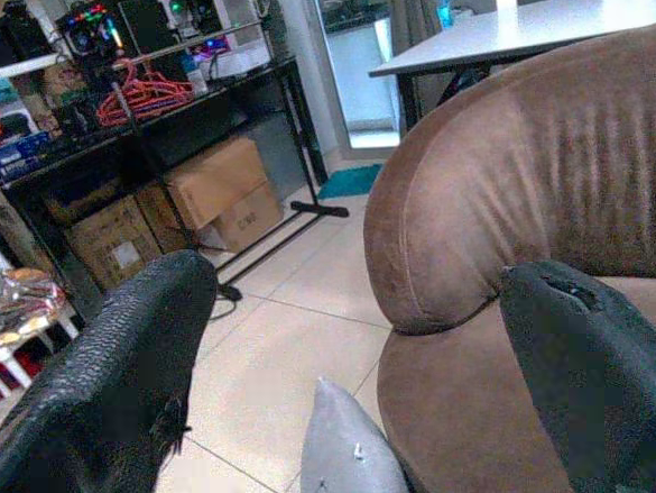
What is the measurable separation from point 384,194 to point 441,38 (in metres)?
0.772

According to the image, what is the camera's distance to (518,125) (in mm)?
775

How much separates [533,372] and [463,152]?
2.375ft

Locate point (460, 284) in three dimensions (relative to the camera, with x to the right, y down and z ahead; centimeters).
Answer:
(21.9, 6.3, 76.4)

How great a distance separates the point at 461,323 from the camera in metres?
0.786

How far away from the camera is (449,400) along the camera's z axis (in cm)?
64.8

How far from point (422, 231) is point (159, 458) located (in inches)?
26.57

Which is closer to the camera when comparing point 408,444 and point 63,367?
point 63,367

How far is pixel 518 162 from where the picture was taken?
0.774 m

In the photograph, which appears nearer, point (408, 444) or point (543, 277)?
point (543, 277)

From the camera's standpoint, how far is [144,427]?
2.71 inches

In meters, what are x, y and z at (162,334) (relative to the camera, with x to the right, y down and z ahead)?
(-0.027, 0.014, 0.073)

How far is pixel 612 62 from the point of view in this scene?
0.735 metres

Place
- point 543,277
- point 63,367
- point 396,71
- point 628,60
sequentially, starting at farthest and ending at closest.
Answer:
point 396,71 → point 628,60 → point 543,277 → point 63,367

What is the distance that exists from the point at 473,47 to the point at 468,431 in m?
0.844

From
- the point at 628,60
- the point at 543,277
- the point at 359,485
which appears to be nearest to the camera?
the point at 543,277

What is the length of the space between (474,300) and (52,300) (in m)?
1.395

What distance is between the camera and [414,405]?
0.673 metres

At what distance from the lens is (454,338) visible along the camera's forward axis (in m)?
0.753

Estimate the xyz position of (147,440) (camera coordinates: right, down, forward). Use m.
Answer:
(-0.028, 0.030, 0.070)

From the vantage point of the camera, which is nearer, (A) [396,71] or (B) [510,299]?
(B) [510,299]

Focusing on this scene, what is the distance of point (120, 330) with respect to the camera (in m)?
0.067

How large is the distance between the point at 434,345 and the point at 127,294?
0.727m
